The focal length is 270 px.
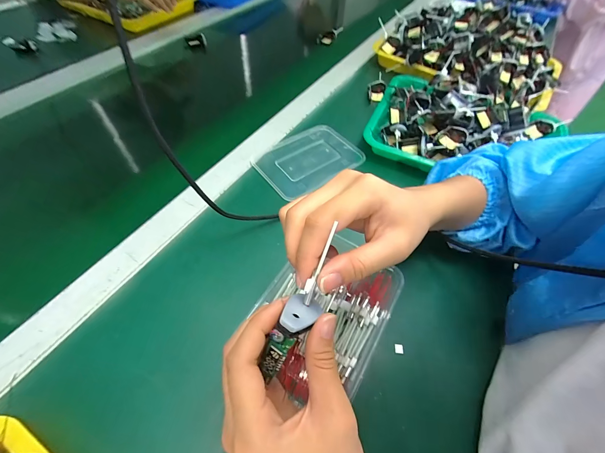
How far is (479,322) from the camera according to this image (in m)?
0.309

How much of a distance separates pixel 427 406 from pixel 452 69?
24.59 inches

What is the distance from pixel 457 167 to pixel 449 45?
1.327 ft

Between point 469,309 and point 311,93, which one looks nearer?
point 469,309

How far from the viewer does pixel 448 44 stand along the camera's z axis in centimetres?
57.8

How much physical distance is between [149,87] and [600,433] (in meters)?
1.126

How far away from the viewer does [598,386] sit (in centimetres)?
17.7

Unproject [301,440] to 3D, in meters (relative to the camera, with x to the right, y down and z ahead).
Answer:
(0.000, 0.112, 0.143)

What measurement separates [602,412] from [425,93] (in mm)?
488

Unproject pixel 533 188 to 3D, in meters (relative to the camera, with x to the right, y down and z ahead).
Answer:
(0.222, -0.037, 0.264)

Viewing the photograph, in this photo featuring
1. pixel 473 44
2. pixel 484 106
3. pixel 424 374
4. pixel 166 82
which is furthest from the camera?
pixel 166 82

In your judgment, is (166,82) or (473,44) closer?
(473,44)

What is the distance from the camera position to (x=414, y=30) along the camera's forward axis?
1.951 ft

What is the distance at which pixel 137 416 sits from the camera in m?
0.239

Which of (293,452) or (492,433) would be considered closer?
(293,452)

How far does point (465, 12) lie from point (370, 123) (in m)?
0.380

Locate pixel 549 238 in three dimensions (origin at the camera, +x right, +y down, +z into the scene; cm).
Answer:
(24.2, 1.2, 26.9)

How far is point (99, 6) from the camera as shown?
695 millimetres

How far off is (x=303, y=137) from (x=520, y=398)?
0.431 metres

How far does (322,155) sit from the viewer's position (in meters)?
0.461

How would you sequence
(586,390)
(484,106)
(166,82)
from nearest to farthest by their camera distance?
(586,390), (484,106), (166,82)

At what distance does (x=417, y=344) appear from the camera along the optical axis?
0.297 metres

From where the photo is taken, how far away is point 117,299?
0.304m
